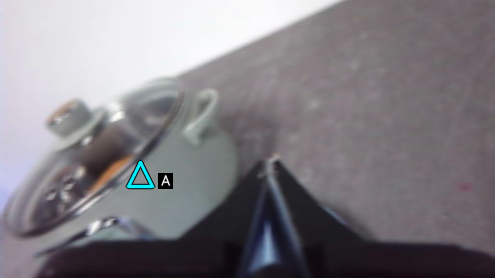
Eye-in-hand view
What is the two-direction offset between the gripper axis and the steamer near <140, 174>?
5in left and 5in down
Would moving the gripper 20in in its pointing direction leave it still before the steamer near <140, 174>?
nope
